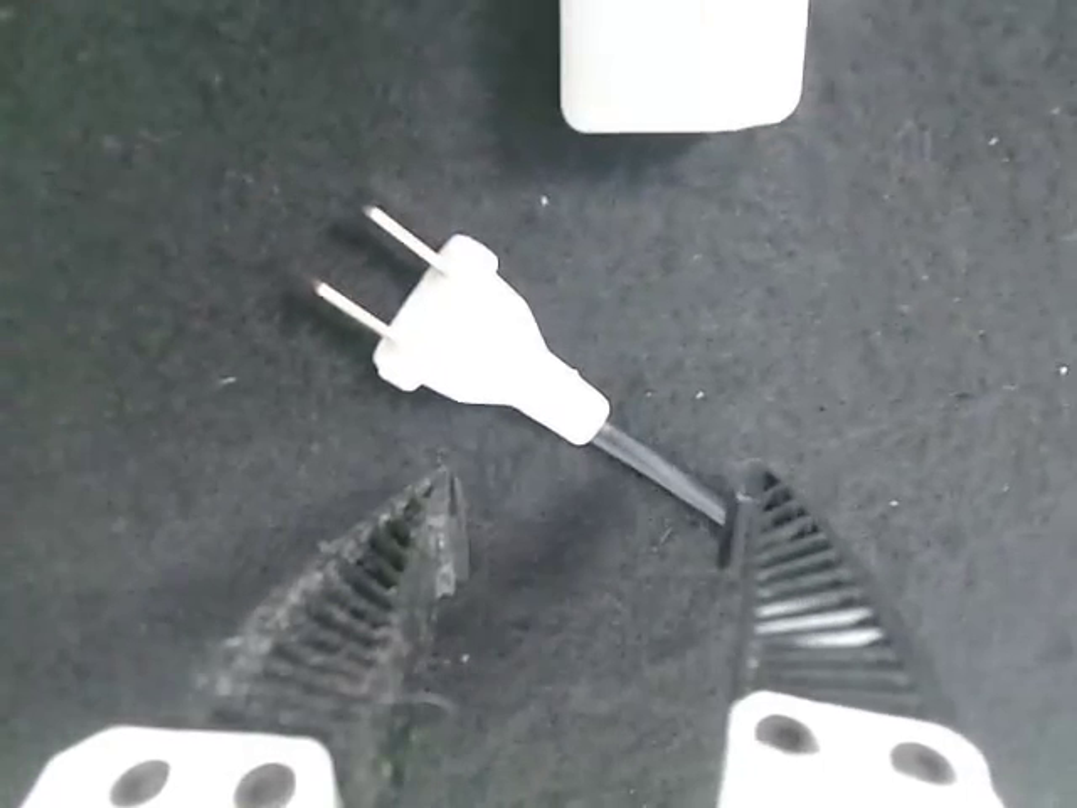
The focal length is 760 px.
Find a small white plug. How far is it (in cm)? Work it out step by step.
Position in the image: (465, 340)
Edge pixels: (399, 388), (518, 294)
Apparent span = sqrt((518 - 399)^2 + (388 - 294)^2) = 152 px
True span: about 2.4 cm
Distance = focal length * true span / apparent span = 760 * 2.4 / 152 = 12.0 cm
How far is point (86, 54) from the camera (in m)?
0.100
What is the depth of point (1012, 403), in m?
0.163
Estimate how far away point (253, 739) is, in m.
0.074
